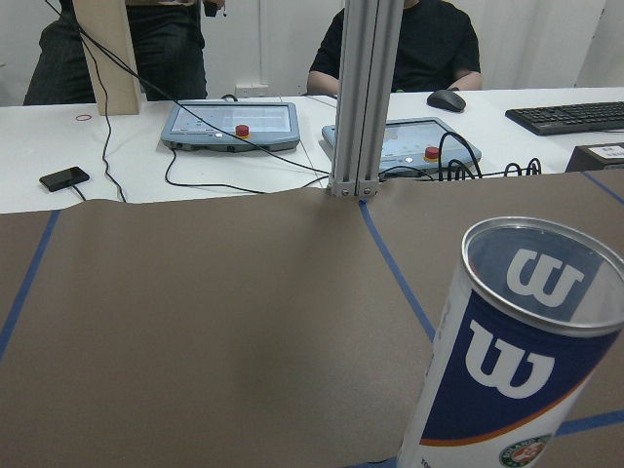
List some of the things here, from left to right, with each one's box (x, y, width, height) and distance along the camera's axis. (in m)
1. small black device: [39, 167, 51, 25], 0.844 m
2. aluminum profile post: [330, 0, 74, 198], 0.521 m
3. tennis ball can: [398, 217, 226, 251], 0.255 m
4. black computer mouse: [427, 90, 39, 22], 1.232 m
5. black keyboard: [505, 101, 119, 35], 1.208 m
6. small black device: [566, 143, 58, 30], 0.886 m

